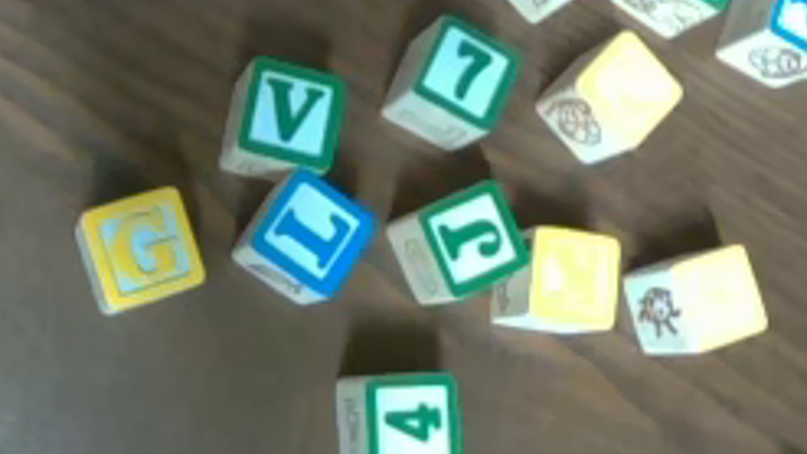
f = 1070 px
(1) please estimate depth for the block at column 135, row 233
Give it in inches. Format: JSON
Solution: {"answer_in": 12.2}
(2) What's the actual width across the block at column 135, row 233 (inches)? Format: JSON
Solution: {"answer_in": 1.3}
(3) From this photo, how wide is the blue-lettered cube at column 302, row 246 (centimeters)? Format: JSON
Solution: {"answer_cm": 3.4}
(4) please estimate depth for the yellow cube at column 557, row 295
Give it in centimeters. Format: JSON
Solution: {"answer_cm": 34.0}
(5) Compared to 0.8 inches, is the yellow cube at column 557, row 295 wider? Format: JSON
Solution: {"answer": true}
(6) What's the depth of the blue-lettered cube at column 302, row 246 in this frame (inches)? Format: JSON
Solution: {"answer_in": 12.7}
